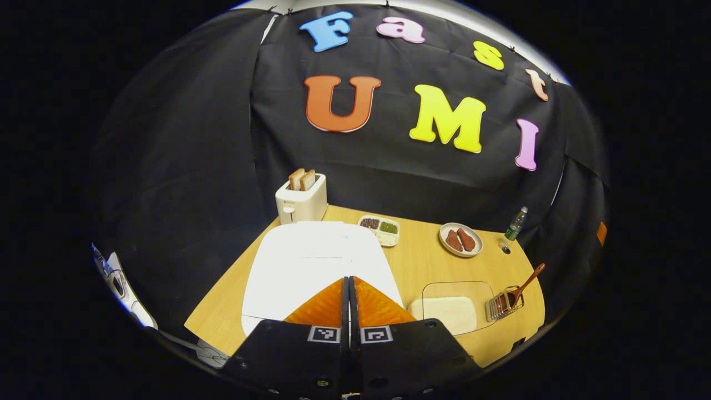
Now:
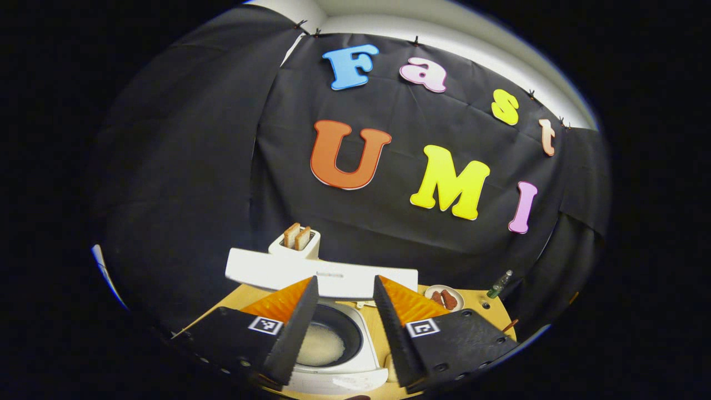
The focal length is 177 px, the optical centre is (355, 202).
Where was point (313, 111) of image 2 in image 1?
[300, 72]
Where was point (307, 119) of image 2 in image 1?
[296, 79]
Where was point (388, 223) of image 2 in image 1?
[392, 160]
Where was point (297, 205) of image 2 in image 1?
[300, 155]
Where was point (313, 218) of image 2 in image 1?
[316, 164]
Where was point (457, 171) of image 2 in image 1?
[452, 106]
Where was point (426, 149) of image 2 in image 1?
[417, 88]
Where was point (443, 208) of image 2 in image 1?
[444, 140]
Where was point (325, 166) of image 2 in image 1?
[321, 115]
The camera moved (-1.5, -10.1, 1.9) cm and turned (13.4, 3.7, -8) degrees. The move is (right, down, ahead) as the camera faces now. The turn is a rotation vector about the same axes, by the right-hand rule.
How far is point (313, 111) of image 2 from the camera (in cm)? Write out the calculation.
Same point in image 1: (300, 72)
Lens distortion: too large to triangulate
Depth by eye: about 62.7 cm
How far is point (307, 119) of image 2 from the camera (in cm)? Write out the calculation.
Same point in image 1: (296, 79)
Lens distortion: too large to triangulate
Depth by eye: about 63.4 cm
